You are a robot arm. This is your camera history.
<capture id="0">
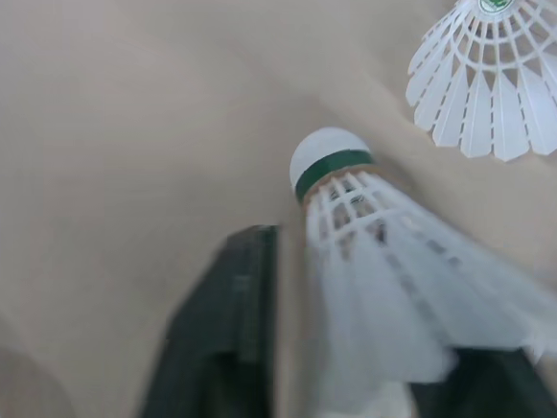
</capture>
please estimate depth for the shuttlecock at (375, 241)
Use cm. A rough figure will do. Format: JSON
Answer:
{"value_cm": 8}
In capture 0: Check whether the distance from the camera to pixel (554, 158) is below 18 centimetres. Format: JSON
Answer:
{"value": true}
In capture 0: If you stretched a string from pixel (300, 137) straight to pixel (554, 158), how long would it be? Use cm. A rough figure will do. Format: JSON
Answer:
{"value_cm": 9}
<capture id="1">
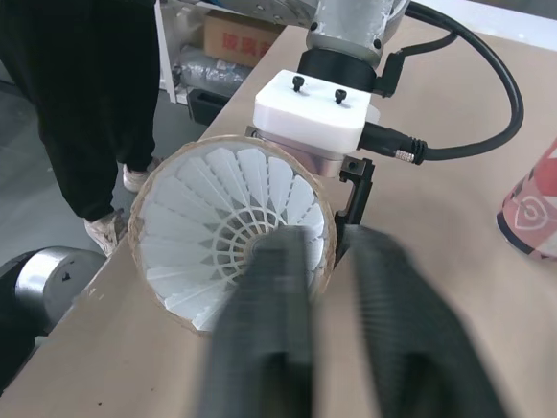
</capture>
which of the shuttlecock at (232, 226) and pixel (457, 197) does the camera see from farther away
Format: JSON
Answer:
{"value": "pixel (457, 197)"}
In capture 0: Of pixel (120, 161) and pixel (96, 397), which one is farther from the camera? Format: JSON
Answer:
{"value": "pixel (120, 161)"}
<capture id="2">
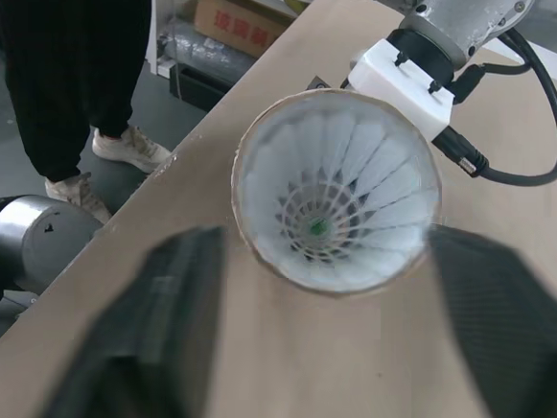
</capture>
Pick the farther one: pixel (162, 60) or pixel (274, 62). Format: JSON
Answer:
{"value": "pixel (162, 60)"}
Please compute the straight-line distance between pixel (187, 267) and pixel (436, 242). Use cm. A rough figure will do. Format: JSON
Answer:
{"value_cm": 6}
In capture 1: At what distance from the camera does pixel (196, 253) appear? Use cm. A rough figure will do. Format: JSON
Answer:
{"value_cm": 15}
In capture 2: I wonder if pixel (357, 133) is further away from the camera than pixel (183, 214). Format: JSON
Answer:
{"value": false}
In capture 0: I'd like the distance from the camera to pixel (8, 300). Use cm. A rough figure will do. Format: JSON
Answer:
{"value_cm": 10}
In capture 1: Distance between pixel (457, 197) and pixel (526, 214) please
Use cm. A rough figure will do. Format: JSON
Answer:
{"value_cm": 6}
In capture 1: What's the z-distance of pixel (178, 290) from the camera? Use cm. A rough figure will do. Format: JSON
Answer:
{"value_cm": 14}
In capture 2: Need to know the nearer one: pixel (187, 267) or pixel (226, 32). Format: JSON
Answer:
{"value": "pixel (187, 267)"}
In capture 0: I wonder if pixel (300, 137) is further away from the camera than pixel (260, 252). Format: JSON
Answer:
{"value": true}
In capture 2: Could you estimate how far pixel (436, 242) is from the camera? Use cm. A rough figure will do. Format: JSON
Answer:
{"value_cm": 9}
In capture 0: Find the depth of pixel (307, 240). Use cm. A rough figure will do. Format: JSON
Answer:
{"value_cm": 11}
